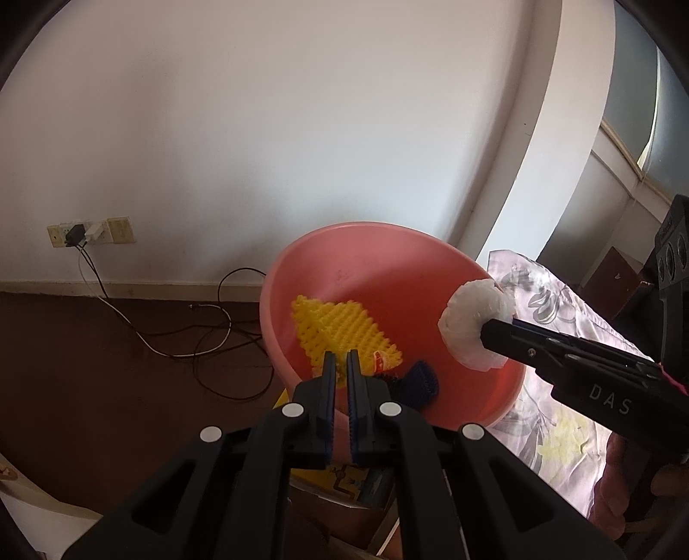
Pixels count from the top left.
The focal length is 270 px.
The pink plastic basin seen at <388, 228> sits 27.8 cm from the camera.
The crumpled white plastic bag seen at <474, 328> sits 14.8 cm from the camera.
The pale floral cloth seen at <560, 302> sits 29.9 cm from the camera.
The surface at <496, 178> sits 58.1 cm from the camera.
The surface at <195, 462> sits 5.4 cm from the camera.
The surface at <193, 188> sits 54.9 cm from the camera.
